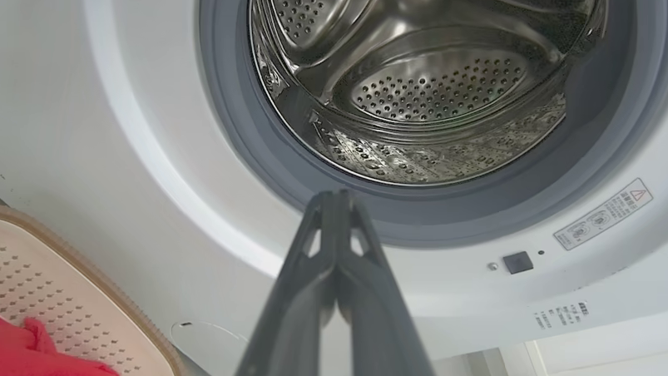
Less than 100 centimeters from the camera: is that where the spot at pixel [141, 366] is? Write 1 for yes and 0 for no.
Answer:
1
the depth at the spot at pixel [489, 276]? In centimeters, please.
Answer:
The spot at pixel [489, 276] sits about 40 centimeters away.
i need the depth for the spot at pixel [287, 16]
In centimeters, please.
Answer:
Roughly 68 centimeters from the viewpoint.
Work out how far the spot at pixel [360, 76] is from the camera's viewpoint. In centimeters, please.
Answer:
72 centimeters, roughly.
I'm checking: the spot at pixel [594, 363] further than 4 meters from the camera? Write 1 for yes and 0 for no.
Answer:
0
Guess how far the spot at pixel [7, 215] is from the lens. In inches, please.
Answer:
Estimated at 14 inches.
